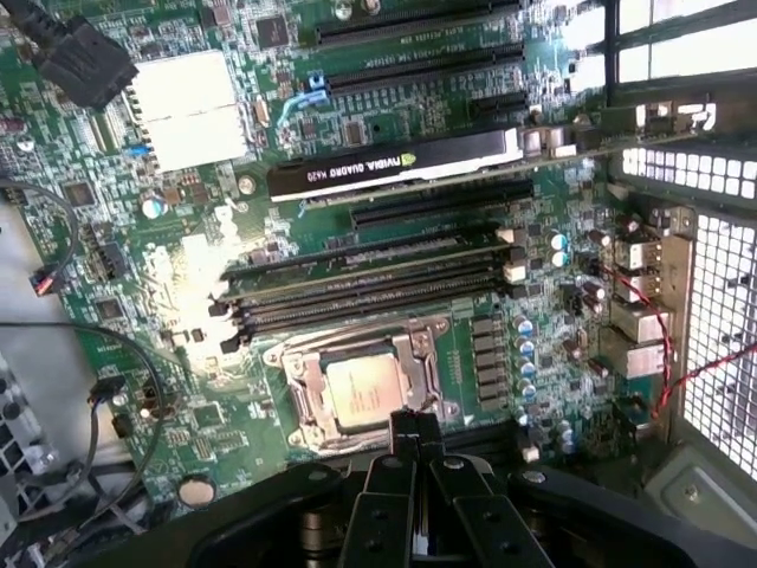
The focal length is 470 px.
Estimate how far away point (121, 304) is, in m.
0.239
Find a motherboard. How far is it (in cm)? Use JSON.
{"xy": [208, 159], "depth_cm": 20.7}
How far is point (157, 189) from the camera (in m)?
0.219
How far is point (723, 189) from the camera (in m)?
0.162
